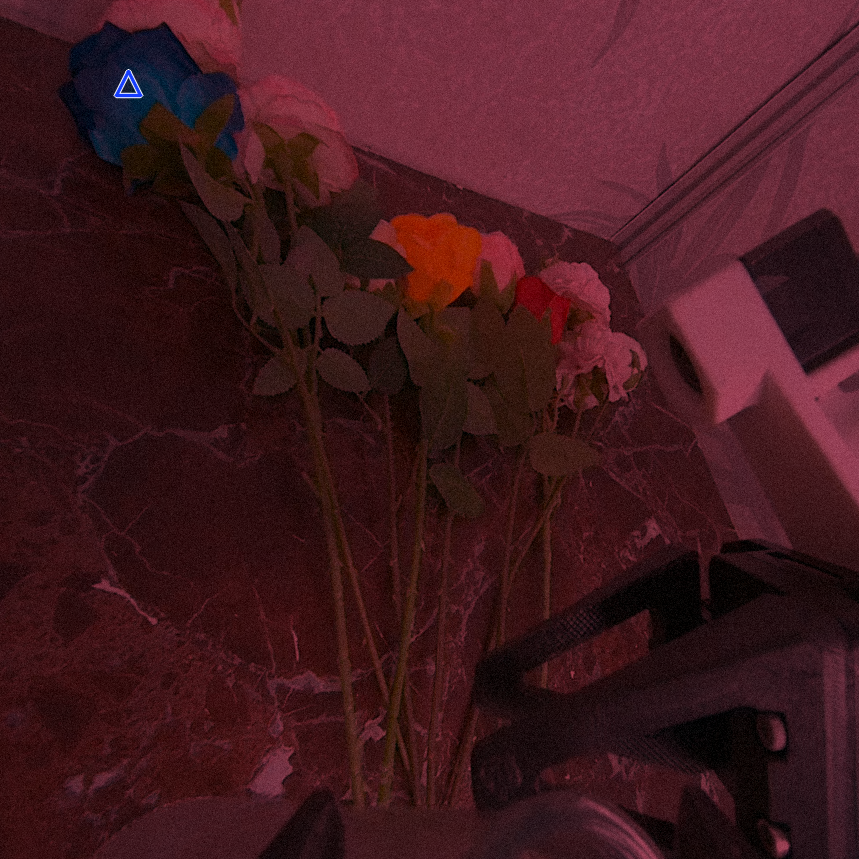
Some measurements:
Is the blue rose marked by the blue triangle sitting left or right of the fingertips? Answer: Left
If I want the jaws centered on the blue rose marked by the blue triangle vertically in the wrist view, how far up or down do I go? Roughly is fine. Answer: Up by 0.12 meters
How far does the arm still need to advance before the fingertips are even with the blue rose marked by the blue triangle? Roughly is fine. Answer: About 0.26 meters
